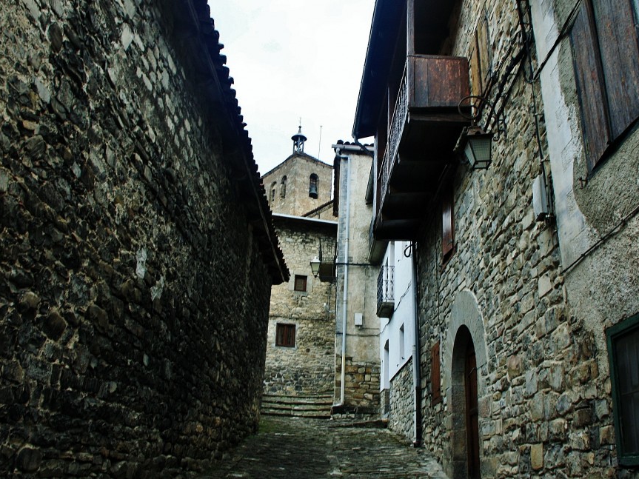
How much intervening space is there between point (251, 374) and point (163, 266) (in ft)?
18.6

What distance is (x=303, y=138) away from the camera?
43604 mm

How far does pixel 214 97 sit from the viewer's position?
274 inches

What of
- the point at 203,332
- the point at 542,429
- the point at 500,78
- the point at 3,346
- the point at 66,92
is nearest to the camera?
the point at 3,346

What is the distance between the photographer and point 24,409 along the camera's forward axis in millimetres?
3499

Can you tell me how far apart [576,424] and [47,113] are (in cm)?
402

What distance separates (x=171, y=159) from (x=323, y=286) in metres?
16.7

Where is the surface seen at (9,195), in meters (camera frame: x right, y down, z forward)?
(-1.66, -0.24, 3.30)

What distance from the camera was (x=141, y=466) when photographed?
532cm

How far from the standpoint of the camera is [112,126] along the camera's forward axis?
15.0 feet

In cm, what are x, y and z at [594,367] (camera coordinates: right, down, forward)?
(182, 85, 393)

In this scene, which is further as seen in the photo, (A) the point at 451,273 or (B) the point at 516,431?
(A) the point at 451,273

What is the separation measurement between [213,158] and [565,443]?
5044mm

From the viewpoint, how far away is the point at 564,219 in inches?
173

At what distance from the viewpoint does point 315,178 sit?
40.4 meters

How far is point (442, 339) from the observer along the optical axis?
8511 millimetres

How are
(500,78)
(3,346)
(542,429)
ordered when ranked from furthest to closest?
1. (500,78)
2. (542,429)
3. (3,346)

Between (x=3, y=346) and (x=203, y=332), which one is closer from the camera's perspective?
(x=3, y=346)

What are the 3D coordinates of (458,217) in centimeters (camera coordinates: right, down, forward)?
(178, -28, 767)

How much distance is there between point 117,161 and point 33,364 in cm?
173

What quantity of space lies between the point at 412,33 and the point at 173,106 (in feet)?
11.1

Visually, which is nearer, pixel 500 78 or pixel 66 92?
pixel 66 92

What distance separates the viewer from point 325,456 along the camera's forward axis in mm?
9488
